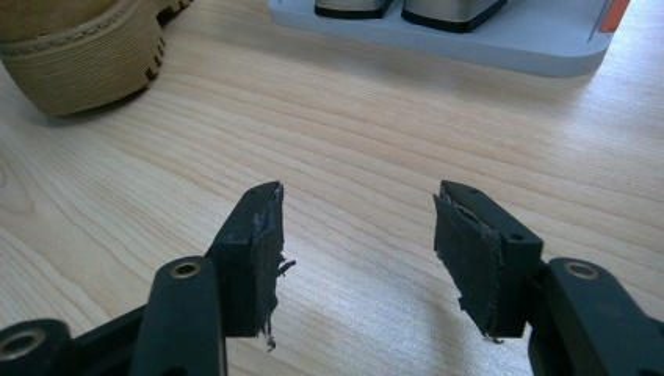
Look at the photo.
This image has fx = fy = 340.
Input: What is the depth separation between point (339, 232) and point (337, 122), the farther of the two?
Options: 1.7 in | 1.0 in | 3.0 in
Output: 1.7 in
Input: What's the range from the camera to point (49, 193)?
Options: 7.4 in | 5.0 in | 15.9 in | 10.8 in
Output: 7.4 in
Input: Need depth of point (467, 195) from the camera.
Options: 0.4 in | 0.8 in | 1.6 in | 3.4 in
Output: 3.4 in
Input: How far does the camera sit from point (442, 93)?
Options: 12.3 in | 32.8 in | 7.5 in | 20.1 in
Output: 7.5 in
Input: What is the depth value of point (54, 18)?
Options: 38.7 in | 22.6 in | 13.2 in | 7.8 in
Output: 7.8 in
Input: Point (442, 93) to point (54, 18), how far?
Options: 9.0 in | 4.5 in | 2.2 in
Output: 9.0 in
